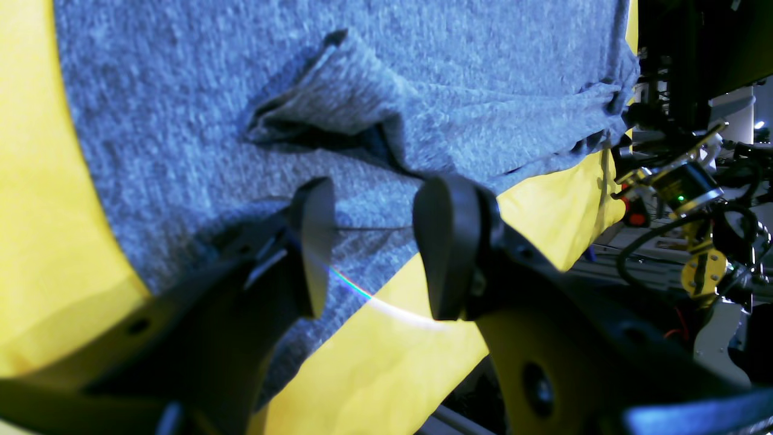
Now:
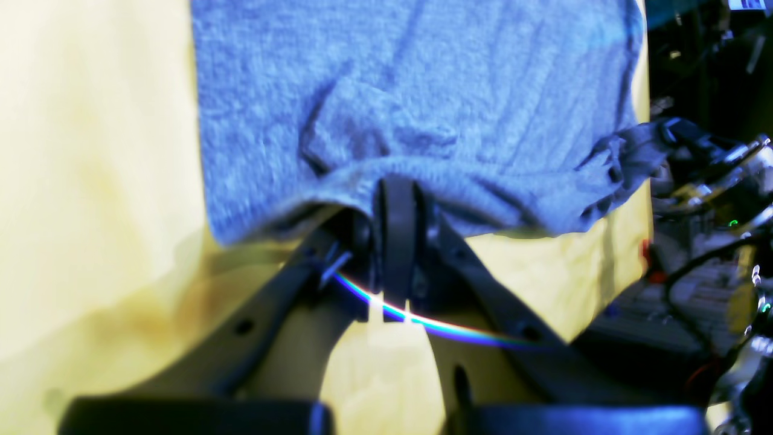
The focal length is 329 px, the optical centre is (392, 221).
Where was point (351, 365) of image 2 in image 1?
hidden
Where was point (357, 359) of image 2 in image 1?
hidden
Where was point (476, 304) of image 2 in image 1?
on the gripper
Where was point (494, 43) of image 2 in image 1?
out of view
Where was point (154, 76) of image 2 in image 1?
out of view
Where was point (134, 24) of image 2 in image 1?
out of view
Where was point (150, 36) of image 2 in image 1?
out of view
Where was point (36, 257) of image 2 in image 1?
out of view
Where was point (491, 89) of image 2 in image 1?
out of view
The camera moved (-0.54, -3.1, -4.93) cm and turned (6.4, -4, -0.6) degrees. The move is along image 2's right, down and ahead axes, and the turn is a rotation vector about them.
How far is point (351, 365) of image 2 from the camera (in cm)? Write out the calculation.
In image 1: hidden, so can't triangulate
Depth by eye ≈ 18.4 cm
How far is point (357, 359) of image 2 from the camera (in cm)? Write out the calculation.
In image 1: hidden, so can't triangulate
Depth by eye ≈ 18.7 cm
